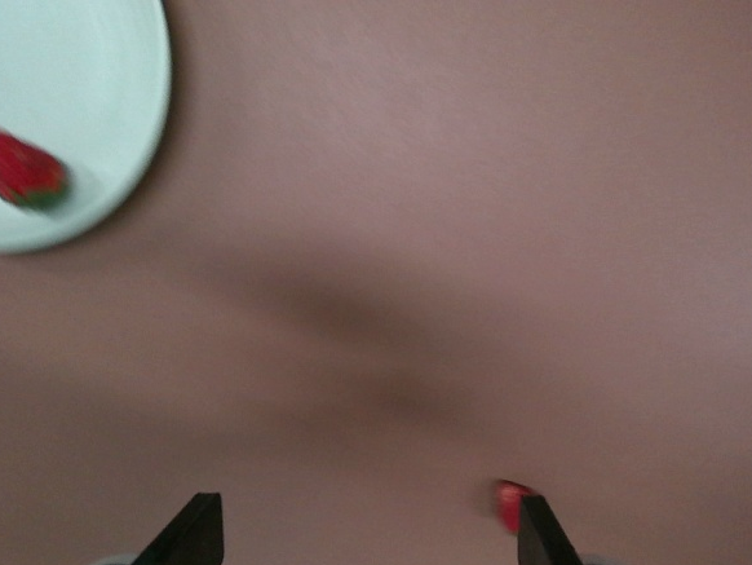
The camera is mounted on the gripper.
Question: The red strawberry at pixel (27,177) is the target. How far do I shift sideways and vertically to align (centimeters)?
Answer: Left 17.3 centimetres, then up 12.2 centimetres.

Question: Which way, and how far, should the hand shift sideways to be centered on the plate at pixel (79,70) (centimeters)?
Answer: Left 15.6 centimetres.

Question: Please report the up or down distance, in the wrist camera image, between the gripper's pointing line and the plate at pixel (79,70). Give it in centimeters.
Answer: Up 17.9 centimetres.

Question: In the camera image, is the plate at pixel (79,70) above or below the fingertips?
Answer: Above.

